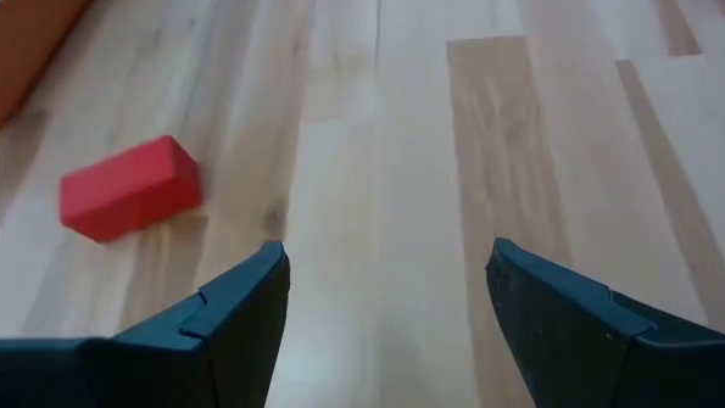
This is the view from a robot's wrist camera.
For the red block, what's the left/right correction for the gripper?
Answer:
12.2 centimeters to the left.
